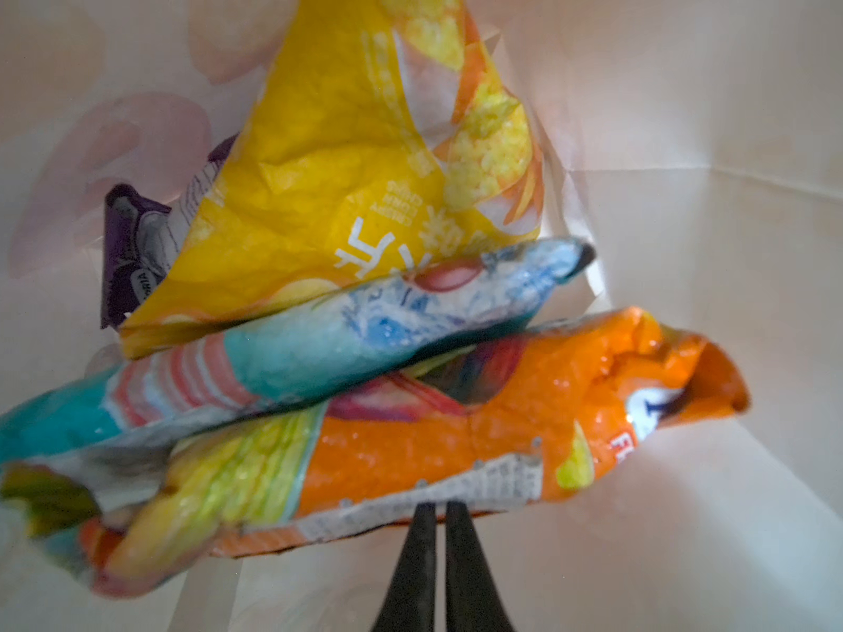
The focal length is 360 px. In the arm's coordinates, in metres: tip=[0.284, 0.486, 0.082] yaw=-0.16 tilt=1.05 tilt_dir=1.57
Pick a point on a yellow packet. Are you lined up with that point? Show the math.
Yellow packet: pixel (363, 164)
Where the gripper would land if it went straight down: (436, 513)
Error right in the image: about -0.002 m
Error up in the image: about 0.063 m
Image right, in the arm's axes = (cos(yaw), sin(yaw)) = (cos(-0.16), sin(-0.16)) = (0.987, -0.159)
Image up, in the arm's axes = (-sin(yaw), cos(yaw)) = (0.159, 0.987)
Move = error right * image right + error up * image up = -0.002 * (0.987, -0.159) + 0.063 * (0.159, 0.987) = (0.008, 0.062) m
New position = tip + move = (0.284, 0.486) + (0.008, 0.062) = (0.292, 0.548) m
Length of the move = sqrt(0.008^2 + 0.062^2) = 0.063 m
Lined up (within 0.02 m)? 0.063 >= 0.02, so no
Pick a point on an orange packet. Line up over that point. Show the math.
Orange packet: pixel (429, 437)
Where the gripper would land if it went straight down: (436, 513)
Error right in the image: about 0.006 m
Error up in the image: about 0.011 m
Image right, in the arm's axes = (cos(yaw), sin(yaw)) = (cos(-0.16), sin(-0.16)) = (0.987, -0.159)
Image up, in the arm's axes = (-sin(yaw), cos(yaw)) = (0.159, 0.987)
Move = error right * image right + error up * image up = 0.006 * (0.987, -0.159) + 0.011 * (0.159, 0.987) = (0.008, 0.010) m
New position = tip + move = (0.284, 0.486) + (0.008, 0.010) = (0.292, 0.496) m
Length of the move = sqrt(0.008^2 + 0.010^2) = 0.013 m
Lined up before the move (within 0.02 m)? 0.013 < 0.02, so yes
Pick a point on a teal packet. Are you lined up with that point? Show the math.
Teal packet: pixel (320, 338)
Where the gripper would land if it went straight down: (436, 513)
Error right in the image: about -0.015 m
Error up in the image: about 0.030 m
Image right, in the arm's axes = (cos(yaw), sin(yaw)) = (cos(-0.16), sin(-0.16)) = (0.987, -0.159)
Image up, in the arm's axes = (-sin(yaw), cos(yaw)) = (0.159, 0.987)
Move = error right * image right + error up * image up = -0.015 * (0.987, -0.159) + 0.030 * (0.159, 0.987) = (-0.010, 0.032) m
New position = tip + move = (0.284, 0.486) + (-0.010, 0.032) = (0.274, 0.518) m
Length of the move = sqrt((-0.010)^2 + 0.032^2) = 0.034 m
Lined up (within 0.02 m)? 0.034 >= 0.02, so no
